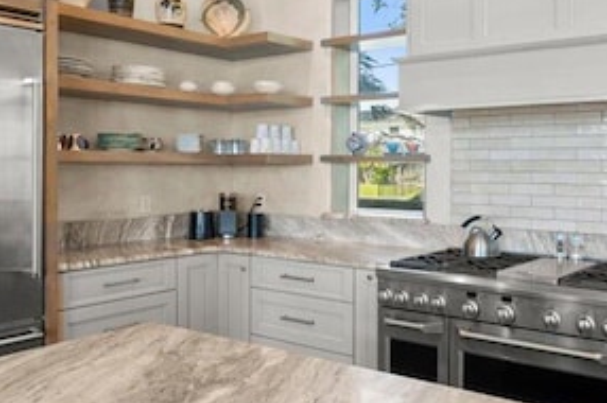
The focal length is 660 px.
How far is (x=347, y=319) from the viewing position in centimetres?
335

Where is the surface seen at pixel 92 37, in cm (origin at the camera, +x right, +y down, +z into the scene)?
(-120, -98, 408)

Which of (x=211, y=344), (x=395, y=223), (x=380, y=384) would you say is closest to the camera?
(x=380, y=384)

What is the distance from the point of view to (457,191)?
11.6 ft

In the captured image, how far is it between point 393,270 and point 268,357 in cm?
149

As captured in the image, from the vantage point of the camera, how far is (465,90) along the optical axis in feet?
9.89

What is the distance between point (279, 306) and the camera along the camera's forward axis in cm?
372

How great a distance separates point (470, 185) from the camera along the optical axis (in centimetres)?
349

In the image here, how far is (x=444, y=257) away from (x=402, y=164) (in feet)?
2.89

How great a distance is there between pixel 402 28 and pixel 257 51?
3.53 feet

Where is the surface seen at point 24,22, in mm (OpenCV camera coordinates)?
(-1221, -814, 3175)

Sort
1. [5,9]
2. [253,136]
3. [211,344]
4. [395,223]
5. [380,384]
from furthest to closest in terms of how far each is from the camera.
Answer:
[253,136], [395,223], [5,9], [211,344], [380,384]

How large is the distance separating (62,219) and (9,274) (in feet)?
2.90

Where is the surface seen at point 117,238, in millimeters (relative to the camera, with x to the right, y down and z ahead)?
(-1077, 213, 4227)

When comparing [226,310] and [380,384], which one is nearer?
[380,384]

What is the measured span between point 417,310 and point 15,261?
1771 millimetres

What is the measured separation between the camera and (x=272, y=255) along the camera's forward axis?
12.1 feet

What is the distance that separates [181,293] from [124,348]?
6.92 ft

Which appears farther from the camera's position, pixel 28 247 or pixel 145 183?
pixel 145 183

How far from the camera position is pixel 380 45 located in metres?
4.08

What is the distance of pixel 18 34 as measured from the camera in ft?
10.3

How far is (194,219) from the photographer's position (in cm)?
441

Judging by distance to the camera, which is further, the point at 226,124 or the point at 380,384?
the point at 226,124
